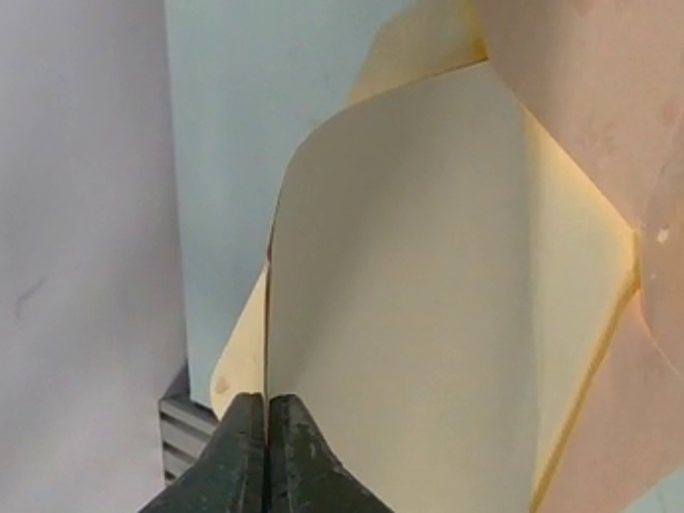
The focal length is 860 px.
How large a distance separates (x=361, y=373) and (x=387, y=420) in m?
0.015

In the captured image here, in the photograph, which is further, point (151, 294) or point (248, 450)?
point (151, 294)

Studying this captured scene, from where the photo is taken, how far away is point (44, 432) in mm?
693

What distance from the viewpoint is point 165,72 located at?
73.4 centimetres

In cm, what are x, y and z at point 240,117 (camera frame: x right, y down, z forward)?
(-7.5, -10.0, 62.3)

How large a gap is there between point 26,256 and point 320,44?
296 mm

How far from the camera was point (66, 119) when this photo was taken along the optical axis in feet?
2.223

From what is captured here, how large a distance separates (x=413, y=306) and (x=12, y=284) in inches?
21.35

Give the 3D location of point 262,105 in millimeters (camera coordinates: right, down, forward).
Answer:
(-57, -105, 604)

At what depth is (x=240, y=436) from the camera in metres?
0.118

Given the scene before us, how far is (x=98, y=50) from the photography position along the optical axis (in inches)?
27.16

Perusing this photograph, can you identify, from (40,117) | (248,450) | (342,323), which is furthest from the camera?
(40,117)

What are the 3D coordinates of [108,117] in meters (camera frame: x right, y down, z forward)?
(-0.195, -0.114, 0.702)

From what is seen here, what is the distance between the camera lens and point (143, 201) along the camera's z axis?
2.408 ft

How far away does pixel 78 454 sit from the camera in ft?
2.353

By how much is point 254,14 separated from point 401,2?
13.8 cm

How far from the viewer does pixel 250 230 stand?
635 millimetres

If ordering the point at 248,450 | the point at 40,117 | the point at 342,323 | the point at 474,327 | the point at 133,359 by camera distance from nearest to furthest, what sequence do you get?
the point at 248,450
the point at 342,323
the point at 474,327
the point at 40,117
the point at 133,359

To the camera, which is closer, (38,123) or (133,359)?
(38,123)

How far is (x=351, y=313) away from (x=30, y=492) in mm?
601

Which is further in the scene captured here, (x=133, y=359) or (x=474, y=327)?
(x=133, y=359)

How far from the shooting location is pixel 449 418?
0.206 meters

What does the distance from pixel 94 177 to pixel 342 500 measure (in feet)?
2.118
